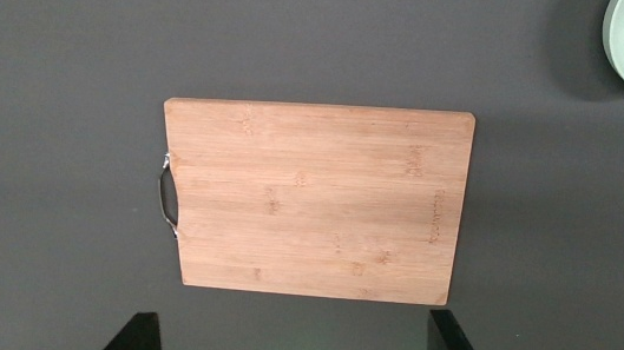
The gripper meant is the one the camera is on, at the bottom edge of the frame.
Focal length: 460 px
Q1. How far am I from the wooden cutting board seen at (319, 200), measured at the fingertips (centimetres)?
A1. 35.6

